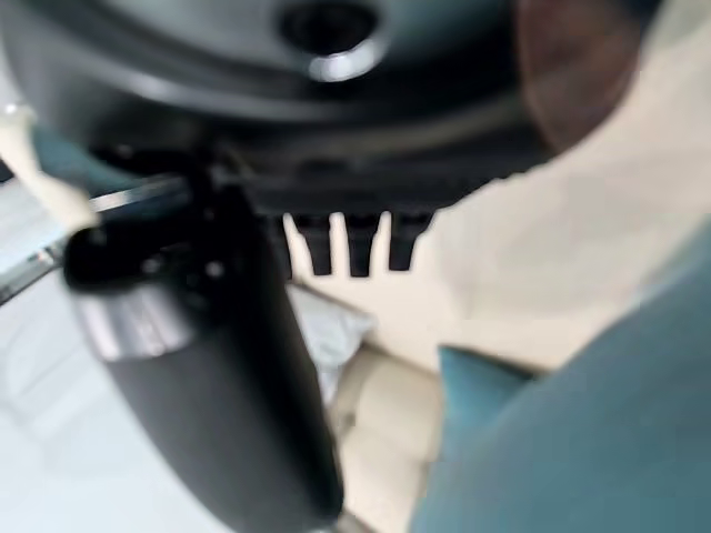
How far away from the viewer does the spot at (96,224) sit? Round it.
~6 cm

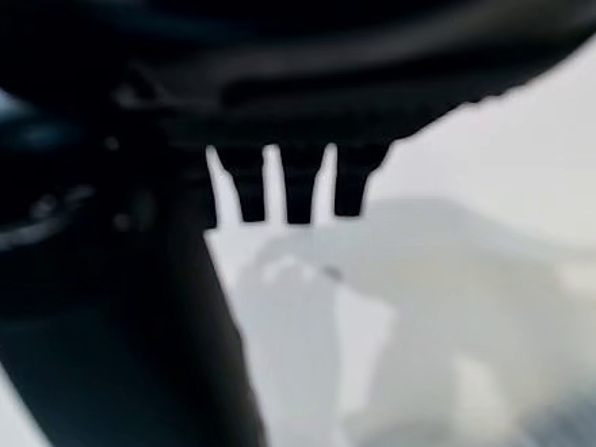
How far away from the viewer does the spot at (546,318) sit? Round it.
~22 cm

